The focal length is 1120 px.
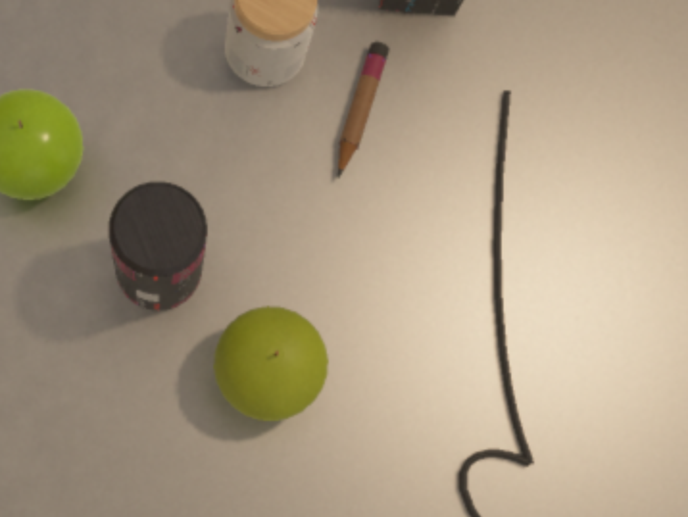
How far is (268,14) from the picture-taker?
2.665ft

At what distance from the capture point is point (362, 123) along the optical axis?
2.926 ft

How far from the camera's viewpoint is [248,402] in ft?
2.562

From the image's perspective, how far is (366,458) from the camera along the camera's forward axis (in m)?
0.843

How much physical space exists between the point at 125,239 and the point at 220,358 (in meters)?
0.116

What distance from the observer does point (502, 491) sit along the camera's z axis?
0.853m

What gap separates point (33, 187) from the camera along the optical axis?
80.0 cm

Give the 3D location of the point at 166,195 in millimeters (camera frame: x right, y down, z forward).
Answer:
(-118, -42, 742)

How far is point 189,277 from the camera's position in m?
0.773

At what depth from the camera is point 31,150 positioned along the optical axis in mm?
786

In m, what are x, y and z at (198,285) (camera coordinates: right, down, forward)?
(-0.111, 0.021, 0.855)
